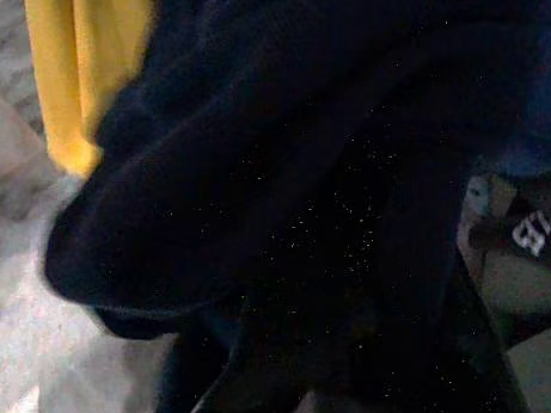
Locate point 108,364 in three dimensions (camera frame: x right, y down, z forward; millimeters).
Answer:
(-236, 224, 704)

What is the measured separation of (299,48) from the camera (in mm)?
61

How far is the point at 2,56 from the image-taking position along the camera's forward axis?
1.01 meters

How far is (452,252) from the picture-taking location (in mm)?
65

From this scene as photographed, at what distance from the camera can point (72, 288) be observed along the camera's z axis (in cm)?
7.0

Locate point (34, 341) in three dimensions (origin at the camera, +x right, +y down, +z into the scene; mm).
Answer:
(-350, 197, 729)

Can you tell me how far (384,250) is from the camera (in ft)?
0.21

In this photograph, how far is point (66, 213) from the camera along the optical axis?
0.08m

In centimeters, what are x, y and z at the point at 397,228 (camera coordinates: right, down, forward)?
(1.6, 0.3, 6.4)

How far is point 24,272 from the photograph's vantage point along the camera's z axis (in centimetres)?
78.0

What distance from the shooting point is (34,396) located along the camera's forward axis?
69.3cm

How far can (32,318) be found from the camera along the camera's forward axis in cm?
74.5
